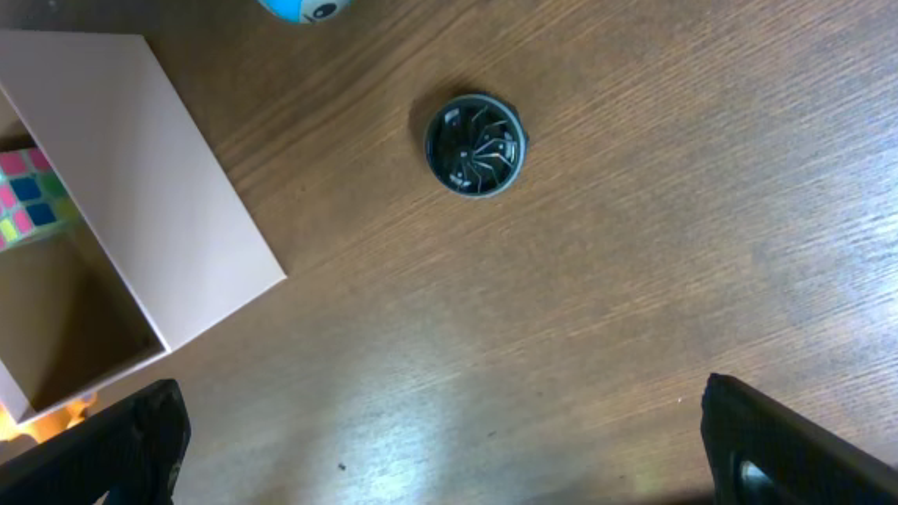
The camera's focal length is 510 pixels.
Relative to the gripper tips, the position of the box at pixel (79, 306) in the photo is higher.
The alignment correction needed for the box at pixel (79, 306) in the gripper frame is 11.2 in left and 6.3 in down.
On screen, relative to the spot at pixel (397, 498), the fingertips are higher.
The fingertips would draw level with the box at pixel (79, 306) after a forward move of 10.4 in.
